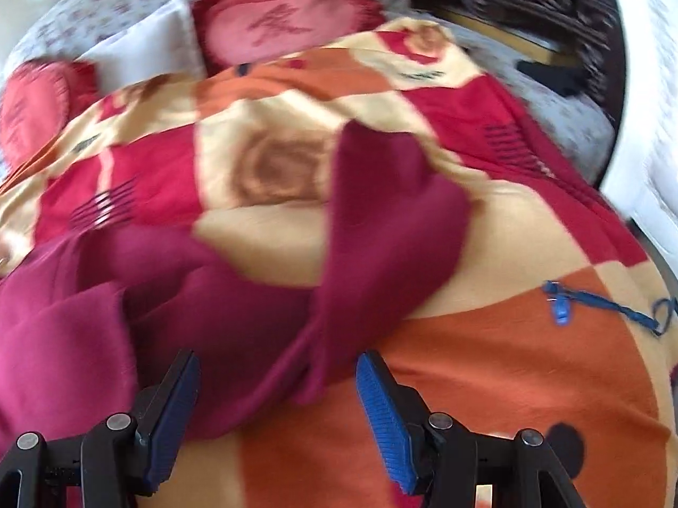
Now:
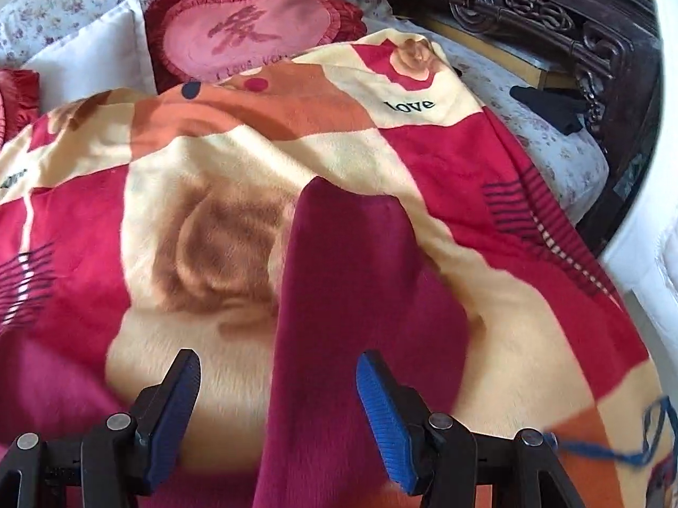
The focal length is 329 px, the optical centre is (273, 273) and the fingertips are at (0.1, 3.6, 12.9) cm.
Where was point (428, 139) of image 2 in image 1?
[438, 96]
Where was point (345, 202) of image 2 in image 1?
[372, 136]
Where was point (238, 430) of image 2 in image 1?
[301, 261]
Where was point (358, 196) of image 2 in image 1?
[382, 132]
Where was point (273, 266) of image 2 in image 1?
[320, 179]
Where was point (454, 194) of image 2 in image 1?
[461, 134]
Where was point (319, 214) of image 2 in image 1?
[352, 143]
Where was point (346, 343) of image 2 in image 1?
[375, 217]
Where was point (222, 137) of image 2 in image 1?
[274, 99]
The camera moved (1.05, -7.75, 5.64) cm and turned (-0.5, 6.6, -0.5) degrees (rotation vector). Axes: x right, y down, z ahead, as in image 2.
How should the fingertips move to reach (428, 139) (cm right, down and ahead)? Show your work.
Match in image 1: (438, 96)
Lens distortion: too large to triangulate
Depth ≈ 25.9 cm
Right of the camera ≈ 14.2 cm
Down from the camera ≈ -12.3 cm
Offset = (right, down, depth) - fingertips = (14.2, -12.3, 25.9) - (0.1, 3.6, 12.9) = (14.1, -15.9, 13.0) cm
Between the fingers? no
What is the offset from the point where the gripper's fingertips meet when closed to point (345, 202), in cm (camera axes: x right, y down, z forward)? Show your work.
Match in image 1: (372, 136)
Lens distortion: too large to triangulate
Depth ≈ 21.9 cm
Right of the camera ≈ 5.0 cm
Down from the camera ≈ -4.9 cm
Offset = (right, down, depth) - fingertips = (5.0, -4.9, 21.9) - (0.1, 3.6, 12.9) = (4.9, -8.5, 9.0) cm
Between the fingers? no
